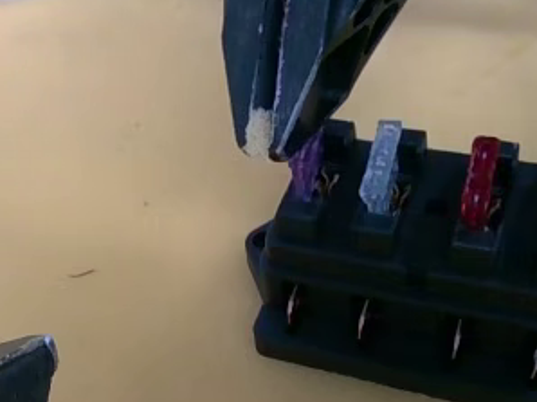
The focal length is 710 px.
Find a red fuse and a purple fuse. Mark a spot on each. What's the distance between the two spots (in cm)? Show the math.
Red fuse: pixel (485, 150), depth ~ 12.4 cm
Purple fuse: pixel (309, 159), depth ~ 13.1 cm
Gap across the image ~ 3.0 cm
Depth gap = 13.1 - 12.4 = 0.7 cm
Straight-line distance = sqrt(gap across the image**2 + depth gap**2) = sqrt(3.0**2 + 0.7**2) = 3.1 cm
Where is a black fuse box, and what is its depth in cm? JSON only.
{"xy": [408, 300], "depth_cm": 13.0}
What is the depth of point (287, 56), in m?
0.113
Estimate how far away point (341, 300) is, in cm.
14.0
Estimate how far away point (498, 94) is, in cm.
19.3
